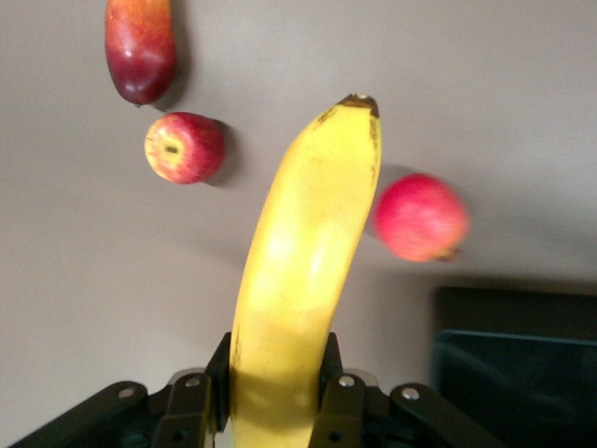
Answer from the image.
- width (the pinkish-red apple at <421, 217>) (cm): 8
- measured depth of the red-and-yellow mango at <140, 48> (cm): 33
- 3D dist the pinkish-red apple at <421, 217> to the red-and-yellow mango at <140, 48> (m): 0.30
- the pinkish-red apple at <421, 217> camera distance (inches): 11
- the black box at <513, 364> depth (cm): 37
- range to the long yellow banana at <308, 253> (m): 0.11
